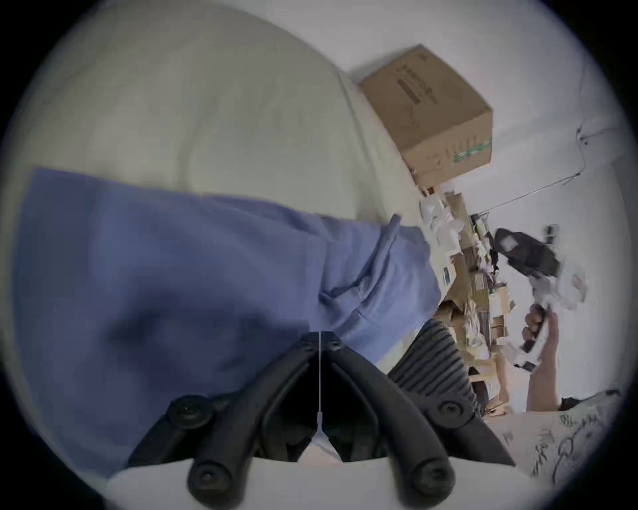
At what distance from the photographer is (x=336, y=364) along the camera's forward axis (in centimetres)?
7.4

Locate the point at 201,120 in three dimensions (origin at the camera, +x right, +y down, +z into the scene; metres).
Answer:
(-0.094, -0.108, 0.105)

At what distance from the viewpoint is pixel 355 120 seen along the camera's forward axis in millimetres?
376

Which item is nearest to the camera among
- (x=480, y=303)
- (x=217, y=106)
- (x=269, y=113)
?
(x=217, y=106)

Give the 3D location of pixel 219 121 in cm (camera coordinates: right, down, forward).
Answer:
(-8.4, -11.3, 11.7)

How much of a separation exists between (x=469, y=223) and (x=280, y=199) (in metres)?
1.969

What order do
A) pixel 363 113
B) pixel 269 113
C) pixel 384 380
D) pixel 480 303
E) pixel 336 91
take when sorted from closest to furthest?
pixel 384 380, pixel 269 113, pixel 336 91, pixel 363 113, pixel 480 303

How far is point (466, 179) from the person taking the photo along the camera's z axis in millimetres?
1987

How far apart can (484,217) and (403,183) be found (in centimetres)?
264.3

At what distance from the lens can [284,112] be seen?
182mm

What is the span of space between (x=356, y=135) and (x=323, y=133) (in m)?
0.142

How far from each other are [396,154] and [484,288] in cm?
136.7

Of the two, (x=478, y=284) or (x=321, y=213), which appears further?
(x=478, y=284)

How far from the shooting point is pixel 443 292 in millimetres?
530

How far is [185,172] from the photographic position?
9.3 cm

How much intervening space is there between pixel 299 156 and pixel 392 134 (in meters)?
0.785

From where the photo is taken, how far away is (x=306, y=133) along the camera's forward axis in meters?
0.201

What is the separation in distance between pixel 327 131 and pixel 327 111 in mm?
80

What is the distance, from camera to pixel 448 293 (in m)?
1.074

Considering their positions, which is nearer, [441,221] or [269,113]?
[269,113]

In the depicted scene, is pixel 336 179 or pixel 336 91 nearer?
pixel 336 179

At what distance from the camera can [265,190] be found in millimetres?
136

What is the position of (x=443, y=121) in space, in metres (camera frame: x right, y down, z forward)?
(0.517, -0.561, 0.542)
